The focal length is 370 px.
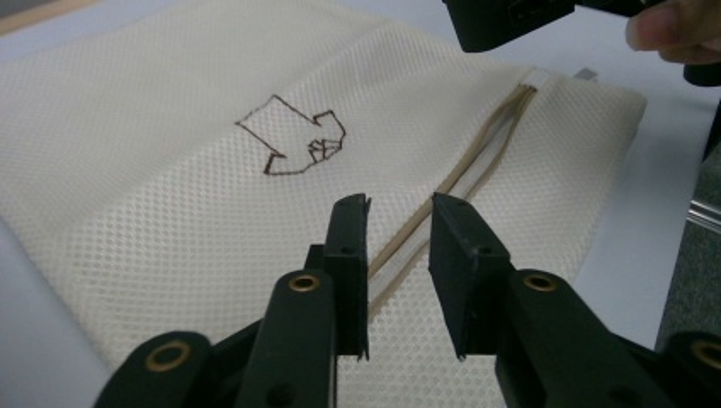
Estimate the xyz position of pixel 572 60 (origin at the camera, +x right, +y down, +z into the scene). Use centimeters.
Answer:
(16.2, -11.1, 28.1)

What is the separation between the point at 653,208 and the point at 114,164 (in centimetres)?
30.1

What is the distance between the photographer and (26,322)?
0.159 meters

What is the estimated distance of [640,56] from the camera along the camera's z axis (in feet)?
0.931

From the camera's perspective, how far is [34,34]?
0.310 metres

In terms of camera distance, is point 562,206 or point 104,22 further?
point 104,22

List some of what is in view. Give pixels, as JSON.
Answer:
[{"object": "tan band", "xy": [459, 172]}]

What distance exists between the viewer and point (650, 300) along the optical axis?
6.45 inches

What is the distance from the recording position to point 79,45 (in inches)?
11.39

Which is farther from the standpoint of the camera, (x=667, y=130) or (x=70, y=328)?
(x=667, y=130)

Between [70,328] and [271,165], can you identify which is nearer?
[70,328]

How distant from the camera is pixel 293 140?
22.1 centimetres

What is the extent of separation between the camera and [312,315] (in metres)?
0.064

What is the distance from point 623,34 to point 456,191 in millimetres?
239

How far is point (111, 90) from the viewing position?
0.257 m

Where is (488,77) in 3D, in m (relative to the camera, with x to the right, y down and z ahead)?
(0.090, -0.089, 0.259)

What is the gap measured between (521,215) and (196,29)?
29.4cm

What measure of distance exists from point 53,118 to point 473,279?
0.286 m
